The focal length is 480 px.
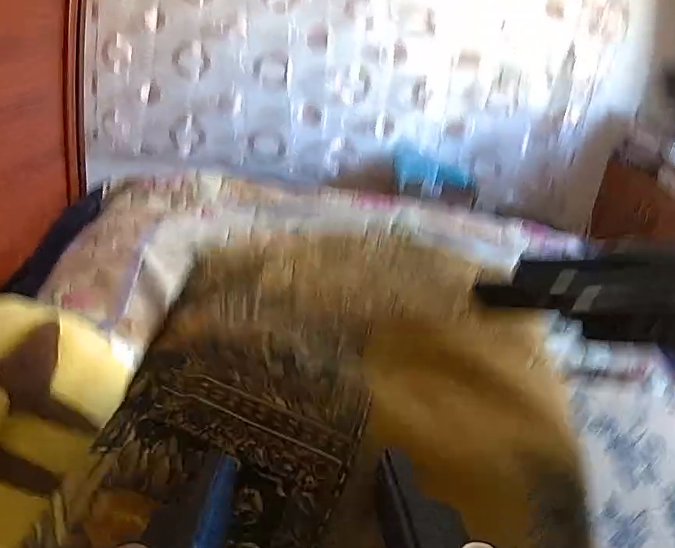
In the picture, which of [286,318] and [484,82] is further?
[484,82]

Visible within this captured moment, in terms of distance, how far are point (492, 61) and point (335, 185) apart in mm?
851

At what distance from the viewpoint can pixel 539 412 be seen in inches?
6.29

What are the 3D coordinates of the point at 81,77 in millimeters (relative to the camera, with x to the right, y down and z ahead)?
(-543, -451, 879)

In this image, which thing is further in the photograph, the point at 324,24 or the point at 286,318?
the point at 324,24

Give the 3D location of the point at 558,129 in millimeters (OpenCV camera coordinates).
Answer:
(968, -659, 1890)

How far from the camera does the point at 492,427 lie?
15.0 centimetres

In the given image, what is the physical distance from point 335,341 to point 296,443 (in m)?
0.051

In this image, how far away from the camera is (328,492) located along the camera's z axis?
12.7 cm

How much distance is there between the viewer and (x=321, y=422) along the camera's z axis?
144 millimetres

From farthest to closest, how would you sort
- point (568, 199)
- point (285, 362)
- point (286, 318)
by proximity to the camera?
point (568, 199) > point (286, 318) > point (285, 362)

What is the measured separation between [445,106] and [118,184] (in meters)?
1.328

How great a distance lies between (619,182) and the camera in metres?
1.938

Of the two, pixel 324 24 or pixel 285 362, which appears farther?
pixel 324 24

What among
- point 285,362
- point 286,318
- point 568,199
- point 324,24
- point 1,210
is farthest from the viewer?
point 568,199

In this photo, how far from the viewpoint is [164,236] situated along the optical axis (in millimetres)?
922

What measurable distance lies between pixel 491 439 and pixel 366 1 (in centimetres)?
185.9

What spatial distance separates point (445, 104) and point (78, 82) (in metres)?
1.425

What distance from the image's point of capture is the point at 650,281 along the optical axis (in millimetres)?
164

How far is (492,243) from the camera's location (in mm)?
1213

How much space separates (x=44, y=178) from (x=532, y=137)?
1.838m

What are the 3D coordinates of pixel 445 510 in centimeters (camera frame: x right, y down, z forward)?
(2.2, 4.6, 8.5)

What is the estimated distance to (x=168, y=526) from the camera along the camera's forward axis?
77 millimetres
